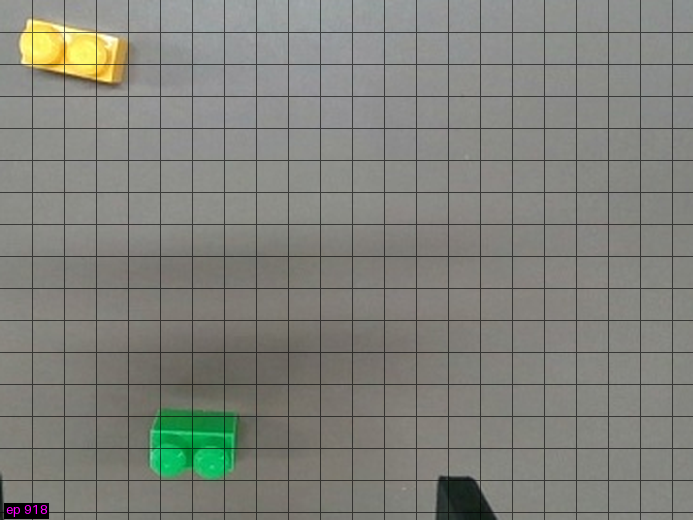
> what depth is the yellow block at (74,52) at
18.2 inches
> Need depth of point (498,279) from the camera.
23.0 inches
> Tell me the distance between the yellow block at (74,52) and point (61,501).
14.3 inches
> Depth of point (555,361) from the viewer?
23.9 inches
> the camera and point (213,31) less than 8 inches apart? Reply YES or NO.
NO
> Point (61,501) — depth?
23.2 inches
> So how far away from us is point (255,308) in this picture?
22.4 inches
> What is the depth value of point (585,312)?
23.6 inches
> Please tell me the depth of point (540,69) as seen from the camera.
21.6 inches
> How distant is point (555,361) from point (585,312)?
1.8 inches
